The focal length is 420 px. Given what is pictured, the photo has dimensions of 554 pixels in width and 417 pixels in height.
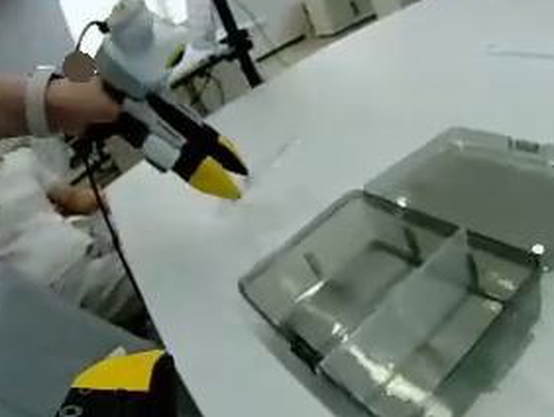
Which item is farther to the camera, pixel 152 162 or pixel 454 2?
pixel 454 2

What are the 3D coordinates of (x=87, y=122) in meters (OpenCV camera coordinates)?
(-0.180, -0.071, 0.351)

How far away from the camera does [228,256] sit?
40.8 cm

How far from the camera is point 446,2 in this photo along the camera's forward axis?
0.910m

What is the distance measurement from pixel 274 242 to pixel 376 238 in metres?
0.106

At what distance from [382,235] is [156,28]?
252 mm

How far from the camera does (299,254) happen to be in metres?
0.298

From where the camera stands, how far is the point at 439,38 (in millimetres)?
682

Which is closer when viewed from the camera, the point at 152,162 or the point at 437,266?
the point at 437,266

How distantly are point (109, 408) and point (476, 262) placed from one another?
21.2cm

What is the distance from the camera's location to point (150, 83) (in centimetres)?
34.0

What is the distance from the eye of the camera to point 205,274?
1.320 ft

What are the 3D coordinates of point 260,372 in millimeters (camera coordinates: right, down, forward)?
(-17, 112, 274)

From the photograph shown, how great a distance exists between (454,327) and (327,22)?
4.819 m

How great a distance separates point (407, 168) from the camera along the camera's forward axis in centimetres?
32.5

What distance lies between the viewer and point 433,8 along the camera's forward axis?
2.965ft

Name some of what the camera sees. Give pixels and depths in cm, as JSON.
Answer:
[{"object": "box", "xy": [372, 286], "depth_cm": 28.6}]

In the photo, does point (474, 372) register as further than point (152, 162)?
No
